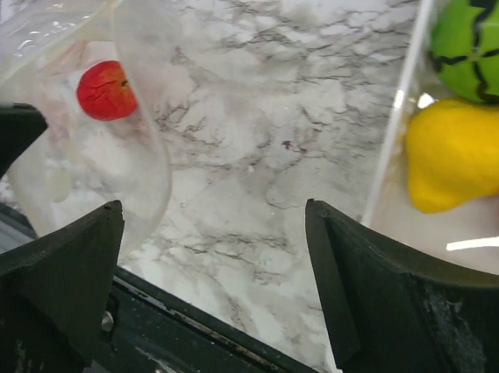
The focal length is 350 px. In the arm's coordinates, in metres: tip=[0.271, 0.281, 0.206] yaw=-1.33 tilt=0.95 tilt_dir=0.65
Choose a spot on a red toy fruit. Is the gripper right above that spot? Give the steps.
Red toy fruit: pixel (104, 93)
Where the gripper would land: (325, 180)
Offset right in the image ≈ -0.230 m
Offset up in the image ≈ 0.098 m
Image right, in the arm's axes = (cos(yaw), sin(yaw)) = (cos(-1.33), sin(-1.33)) = (0.238, -0.971)
Image up, in the arm's axes = (-sin(yaw), cos(yaw)) = (0.971, 0.238)
Move = offset right × image right + offset up × image up = -0.230 × (0.238, -0.971) + 0.098 × (0.971, 0.238) = (0.040, 0.247) m
Goal = tip + move = (0.271, 0.281) + (0.040, 0.247) = (0.311, 0.528) m
Distance to move = √(0.040² + 0.247²) = 0.250 m
Lined up (within 0.02 m)? 0.250 ≥ 0.02, so no
